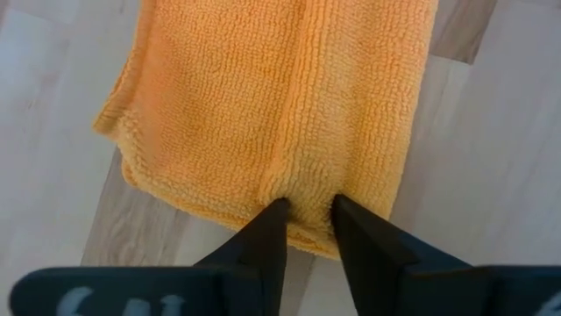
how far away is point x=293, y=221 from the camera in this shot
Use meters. approx. 0.105 meters
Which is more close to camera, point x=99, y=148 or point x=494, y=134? point x=494, y=134
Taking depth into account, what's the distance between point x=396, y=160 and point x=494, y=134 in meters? approx. 0.041 meters
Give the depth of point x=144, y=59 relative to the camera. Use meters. approx. 0.121 meters
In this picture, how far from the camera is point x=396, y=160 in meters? approx. 0.103 meters
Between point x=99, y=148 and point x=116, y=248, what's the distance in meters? approx. 0.050 meters
